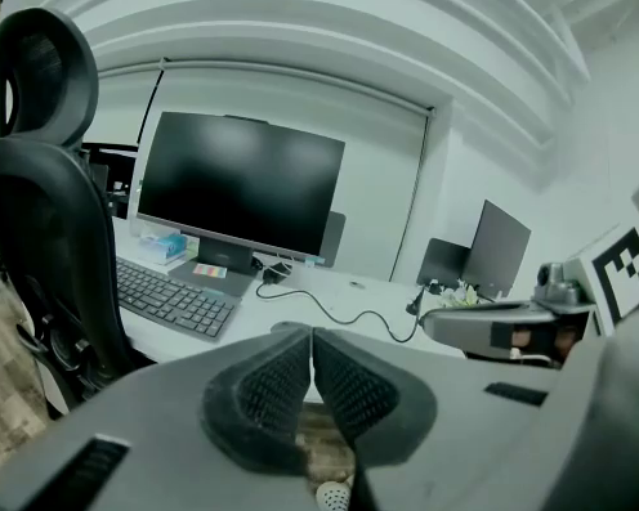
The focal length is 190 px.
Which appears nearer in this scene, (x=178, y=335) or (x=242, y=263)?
(x=178, y=335)

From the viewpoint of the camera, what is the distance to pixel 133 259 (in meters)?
0.42

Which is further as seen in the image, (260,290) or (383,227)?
(383,227)

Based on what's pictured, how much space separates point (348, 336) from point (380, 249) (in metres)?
1.09

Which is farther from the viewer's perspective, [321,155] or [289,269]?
[289,269]

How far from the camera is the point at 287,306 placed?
476 millimetres

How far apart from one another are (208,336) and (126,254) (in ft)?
1.43

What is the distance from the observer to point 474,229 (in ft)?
3.10

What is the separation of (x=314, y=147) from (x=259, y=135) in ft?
0.48

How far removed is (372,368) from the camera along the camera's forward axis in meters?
0.07

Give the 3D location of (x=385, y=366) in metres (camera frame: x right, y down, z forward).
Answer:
(0.026, 0.044, 0.070)

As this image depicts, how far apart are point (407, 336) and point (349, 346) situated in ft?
1.50

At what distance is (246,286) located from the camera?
1.648ft

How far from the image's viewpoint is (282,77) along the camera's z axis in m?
0.83

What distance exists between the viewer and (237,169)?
1.423ft

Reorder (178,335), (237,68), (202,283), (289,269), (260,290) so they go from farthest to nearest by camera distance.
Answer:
1. (237,68)
2. (289,269)
3. (260,290)
4. (202,283)
5. (178,335)

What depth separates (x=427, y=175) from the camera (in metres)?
0.98

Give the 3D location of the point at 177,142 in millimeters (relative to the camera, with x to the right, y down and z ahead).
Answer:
(-385, -302, 396)

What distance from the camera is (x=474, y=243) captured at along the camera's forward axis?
715 millimetres

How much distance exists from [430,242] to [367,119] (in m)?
0.76

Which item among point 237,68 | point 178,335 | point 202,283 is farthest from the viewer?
point 237,68

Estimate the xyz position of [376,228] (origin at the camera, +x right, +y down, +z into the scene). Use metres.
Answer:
(0.333, -0.153, 1.099)

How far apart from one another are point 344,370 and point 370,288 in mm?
696
